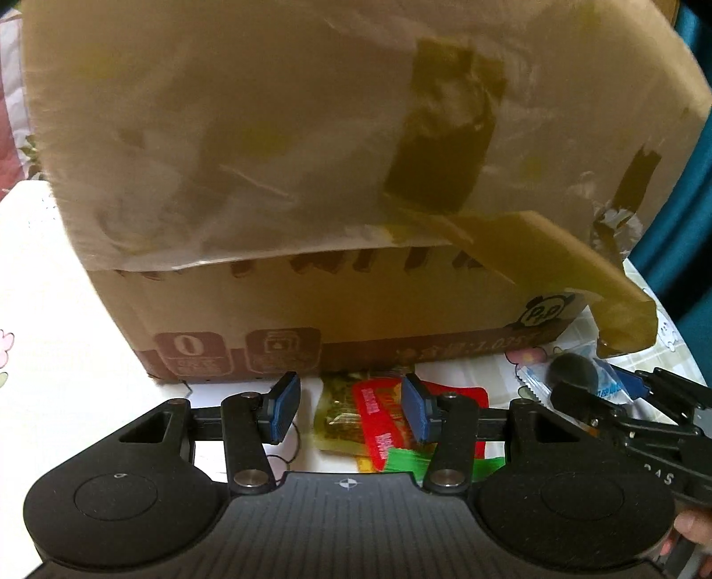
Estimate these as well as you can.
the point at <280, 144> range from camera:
0.069 m.
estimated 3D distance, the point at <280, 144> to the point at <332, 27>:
0.030 m.
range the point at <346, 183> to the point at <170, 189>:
0.045 m.
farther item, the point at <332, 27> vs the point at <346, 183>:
The point at <346, 183>.
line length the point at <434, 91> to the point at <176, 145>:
0.060 m.
